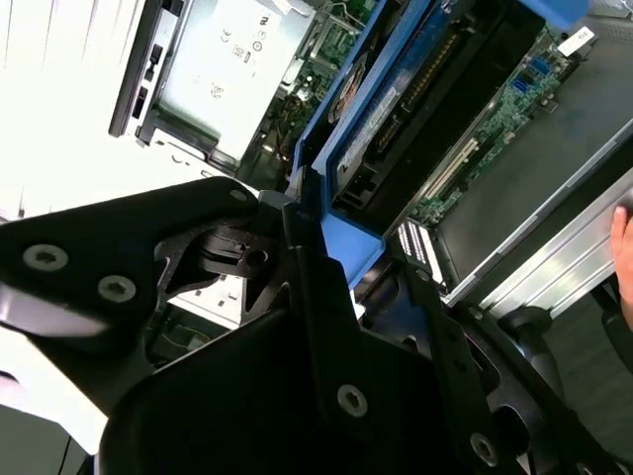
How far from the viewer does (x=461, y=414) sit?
0.08m

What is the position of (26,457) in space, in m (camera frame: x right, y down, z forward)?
(-0.785, 0.603, 1.053)

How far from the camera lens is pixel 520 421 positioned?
9.7 centimetres

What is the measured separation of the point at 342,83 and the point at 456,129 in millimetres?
94

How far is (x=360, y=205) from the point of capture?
13.5cm

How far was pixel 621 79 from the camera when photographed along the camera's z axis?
325 mm

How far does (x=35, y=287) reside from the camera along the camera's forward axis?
0.06 m

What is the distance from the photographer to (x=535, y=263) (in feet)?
1.81

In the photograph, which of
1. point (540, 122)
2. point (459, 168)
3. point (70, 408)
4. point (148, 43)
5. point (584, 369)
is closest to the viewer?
point (70, 408)

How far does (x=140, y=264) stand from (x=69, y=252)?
12 millimetres

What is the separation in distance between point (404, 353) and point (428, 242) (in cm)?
40.7

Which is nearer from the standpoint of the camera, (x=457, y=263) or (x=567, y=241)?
(x=457, y=263)

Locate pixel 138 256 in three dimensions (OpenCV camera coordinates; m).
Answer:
(-0.034, 0.004, 0.076)

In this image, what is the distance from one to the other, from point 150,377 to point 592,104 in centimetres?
41.7

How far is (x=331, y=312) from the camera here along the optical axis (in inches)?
3.27

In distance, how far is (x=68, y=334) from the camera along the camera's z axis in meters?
0.06

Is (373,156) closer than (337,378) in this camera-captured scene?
No

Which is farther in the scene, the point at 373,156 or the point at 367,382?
the point at 373,156

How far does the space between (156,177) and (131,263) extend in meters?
0.49

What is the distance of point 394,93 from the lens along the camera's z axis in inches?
4.93

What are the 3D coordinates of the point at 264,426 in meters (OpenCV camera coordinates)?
(-0.008, 0.031, 0.063)

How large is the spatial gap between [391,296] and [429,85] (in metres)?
0.07

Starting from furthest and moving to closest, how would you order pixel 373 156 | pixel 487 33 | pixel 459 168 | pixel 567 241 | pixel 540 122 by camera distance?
1. pixel 567 241
2. pixel 459 168
3. pixel 540 122
4. pixel 373 156
5. pixel 487 33
